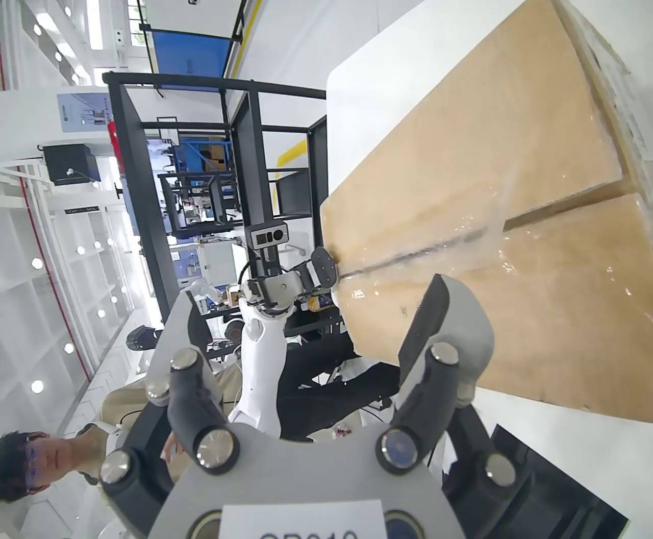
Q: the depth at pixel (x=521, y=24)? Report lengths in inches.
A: 4.8
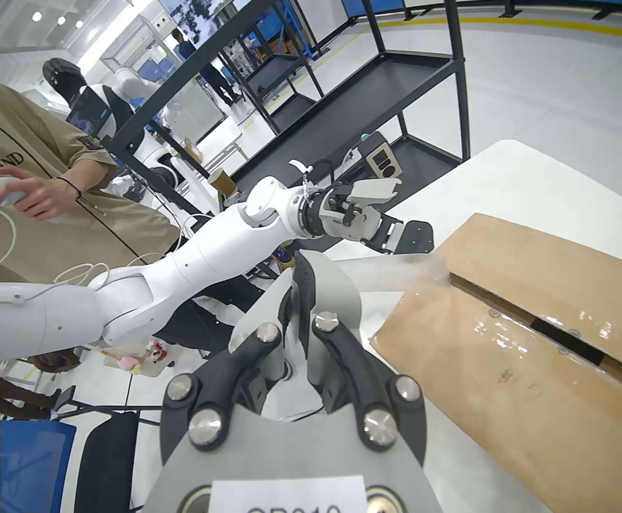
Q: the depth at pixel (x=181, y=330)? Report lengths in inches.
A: 25.4
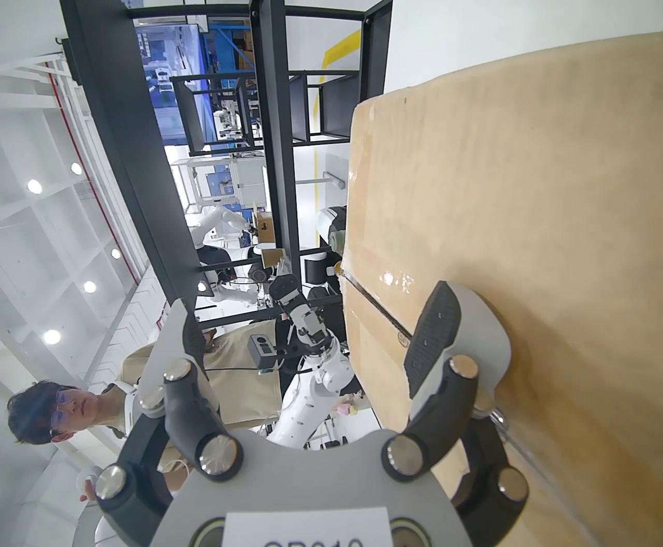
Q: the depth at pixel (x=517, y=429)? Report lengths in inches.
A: 3.3
